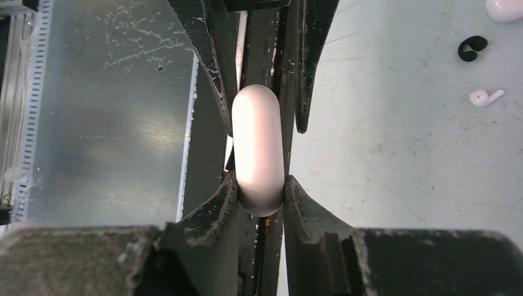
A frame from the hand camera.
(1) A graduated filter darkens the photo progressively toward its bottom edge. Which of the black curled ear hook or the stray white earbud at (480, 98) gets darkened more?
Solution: The stray white earbud.
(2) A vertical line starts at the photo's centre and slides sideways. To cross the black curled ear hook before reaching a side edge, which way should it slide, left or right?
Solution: Right.
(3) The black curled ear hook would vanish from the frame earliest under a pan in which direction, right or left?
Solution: Left.
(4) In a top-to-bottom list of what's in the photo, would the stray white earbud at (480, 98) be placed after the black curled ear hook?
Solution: Yes.
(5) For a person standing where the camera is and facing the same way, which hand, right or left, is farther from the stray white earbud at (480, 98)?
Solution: Left.
